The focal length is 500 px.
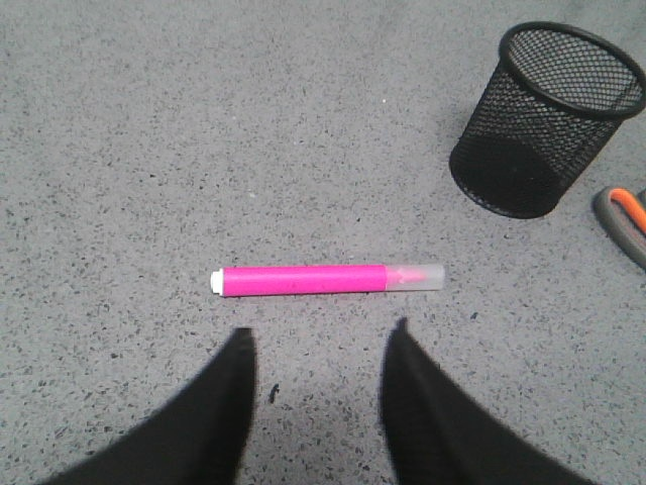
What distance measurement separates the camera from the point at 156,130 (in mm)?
343

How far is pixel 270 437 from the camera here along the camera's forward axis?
234mm

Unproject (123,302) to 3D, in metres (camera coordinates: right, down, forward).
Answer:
(-0.105, 0.042, 0.264)

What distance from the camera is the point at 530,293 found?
1.004 ft

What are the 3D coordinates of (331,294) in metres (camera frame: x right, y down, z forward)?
(0.005, 0.041, 0.285)

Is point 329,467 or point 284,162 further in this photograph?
point 284,162

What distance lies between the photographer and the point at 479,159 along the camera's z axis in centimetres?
33.2

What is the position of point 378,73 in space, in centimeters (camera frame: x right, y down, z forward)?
(4.6, -12.7, 42.4)

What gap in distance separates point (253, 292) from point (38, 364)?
10.6cm

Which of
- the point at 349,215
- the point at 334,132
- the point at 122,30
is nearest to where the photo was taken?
the point at 349,215

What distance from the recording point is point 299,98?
0.388m

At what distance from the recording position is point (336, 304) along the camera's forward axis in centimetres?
28.2

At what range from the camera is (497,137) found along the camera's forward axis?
311 millimetres

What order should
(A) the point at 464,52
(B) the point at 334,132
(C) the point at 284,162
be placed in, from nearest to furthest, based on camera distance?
(C) the point at 284,162 → (B) the point at 334,132 → (A) the point at 464,52

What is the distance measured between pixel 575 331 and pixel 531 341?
30mm

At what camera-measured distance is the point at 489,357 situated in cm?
27.6

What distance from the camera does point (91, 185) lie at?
307mm

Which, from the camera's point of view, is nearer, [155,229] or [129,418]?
[129,418]

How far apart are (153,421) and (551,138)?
27.5 centimetres

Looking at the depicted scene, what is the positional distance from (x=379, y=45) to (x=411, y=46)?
0.101ft

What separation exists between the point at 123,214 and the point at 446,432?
259mm

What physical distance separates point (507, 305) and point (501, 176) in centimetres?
8.5

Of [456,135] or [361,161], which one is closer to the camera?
[361,161]
